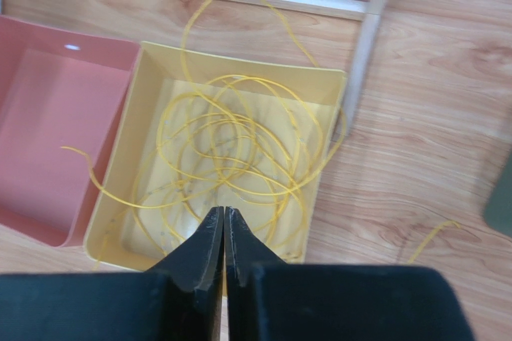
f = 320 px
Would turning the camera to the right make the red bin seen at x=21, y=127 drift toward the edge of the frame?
yes
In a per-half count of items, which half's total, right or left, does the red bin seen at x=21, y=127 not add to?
right
